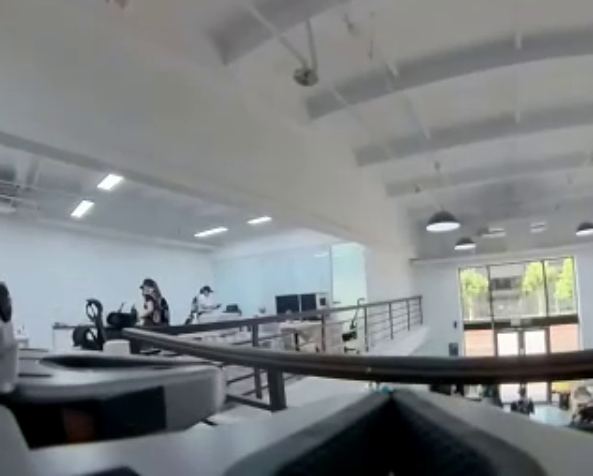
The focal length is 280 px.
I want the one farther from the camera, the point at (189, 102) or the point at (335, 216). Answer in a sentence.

The point at (335, 216) is further.

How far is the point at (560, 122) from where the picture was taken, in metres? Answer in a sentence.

The camera is 2.90 metres from the point at (560, 122).

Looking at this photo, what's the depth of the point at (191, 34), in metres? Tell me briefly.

About 2.46 metres.

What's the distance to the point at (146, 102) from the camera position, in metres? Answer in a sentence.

The point at (146, 102) sits about 2.22 metres away.

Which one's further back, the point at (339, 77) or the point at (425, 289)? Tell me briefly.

the point at (425, 289)

